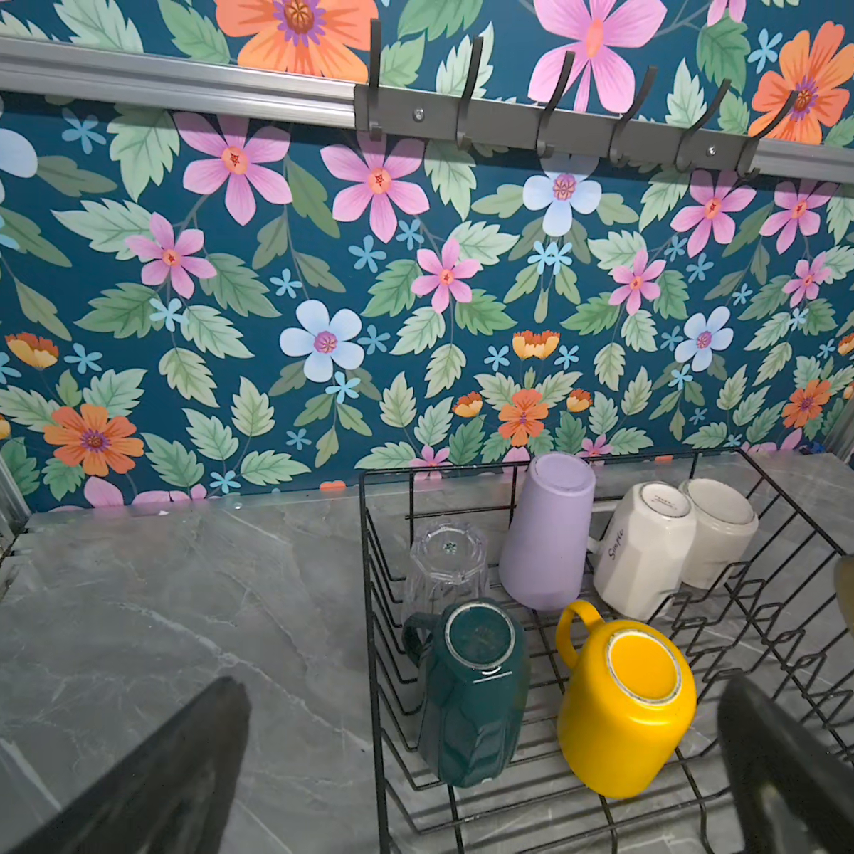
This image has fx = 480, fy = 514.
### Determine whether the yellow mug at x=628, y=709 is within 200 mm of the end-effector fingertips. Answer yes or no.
no

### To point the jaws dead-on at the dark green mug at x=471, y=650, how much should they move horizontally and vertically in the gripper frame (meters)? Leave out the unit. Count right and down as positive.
(-0.011, 0.167)

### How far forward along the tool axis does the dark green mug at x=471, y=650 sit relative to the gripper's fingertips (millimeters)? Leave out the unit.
150

